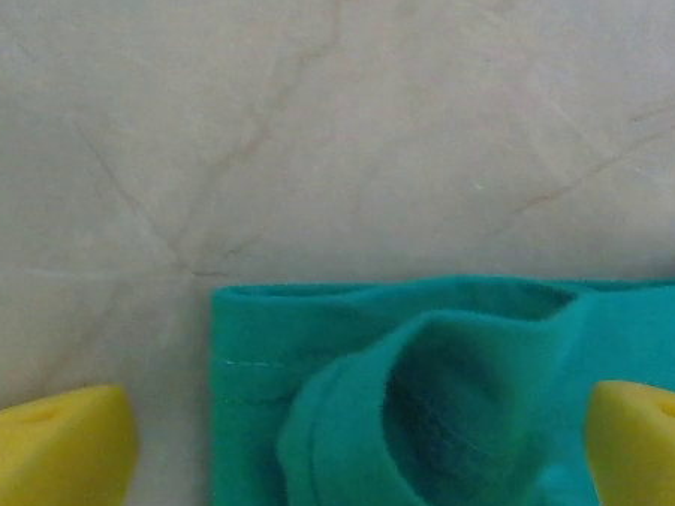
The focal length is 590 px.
**Question:** sideways + vertical offset from gripper axis to the teal cloth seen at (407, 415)
**Answer:** Right by 0.9 centimeters, down by 0.9 centimeters.

**Question:** How far forward must the end effector still travel before its fingertips draw level with the teal cloth?
**Answer:** Approximately 0.9 centimeters.

